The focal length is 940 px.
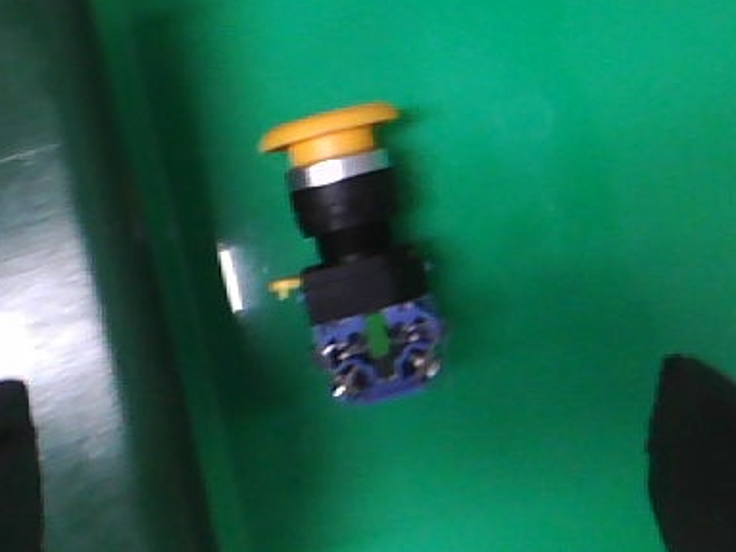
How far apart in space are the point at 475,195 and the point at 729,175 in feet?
0.243

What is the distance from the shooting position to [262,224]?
27.7 cm

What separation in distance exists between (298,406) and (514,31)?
12.7cm

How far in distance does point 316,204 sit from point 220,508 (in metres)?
0.090

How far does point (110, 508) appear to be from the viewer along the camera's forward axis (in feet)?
0.685

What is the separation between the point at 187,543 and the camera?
211 millimetres

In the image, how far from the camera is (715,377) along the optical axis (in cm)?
11.0

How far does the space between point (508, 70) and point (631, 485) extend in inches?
4.88

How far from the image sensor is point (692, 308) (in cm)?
28.0

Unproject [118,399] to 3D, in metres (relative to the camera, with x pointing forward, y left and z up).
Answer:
(0.210, 0.055, -0.027)

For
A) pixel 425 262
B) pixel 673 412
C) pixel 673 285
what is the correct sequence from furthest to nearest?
1. pixel 673 285
2. pixel 425 262
3. pixel 673 412

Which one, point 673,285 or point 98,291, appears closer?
point 98,291

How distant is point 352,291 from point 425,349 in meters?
0.024

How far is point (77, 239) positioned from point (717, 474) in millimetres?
151

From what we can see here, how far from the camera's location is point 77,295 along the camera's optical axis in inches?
8.27

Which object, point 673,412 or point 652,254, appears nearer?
point 673,412

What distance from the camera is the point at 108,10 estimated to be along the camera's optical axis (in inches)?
10.73

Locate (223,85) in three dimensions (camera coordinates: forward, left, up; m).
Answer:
(0.276, 0.043, 0.056)

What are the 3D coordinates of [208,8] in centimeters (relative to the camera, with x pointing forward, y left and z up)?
(27.5, 4.8, 8.0)

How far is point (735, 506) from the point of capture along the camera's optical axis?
0.099 metres

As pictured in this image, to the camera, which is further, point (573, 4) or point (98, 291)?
point (573, 4)

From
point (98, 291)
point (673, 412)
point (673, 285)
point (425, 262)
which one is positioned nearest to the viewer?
point (673, 412)

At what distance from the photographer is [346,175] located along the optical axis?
248 mm
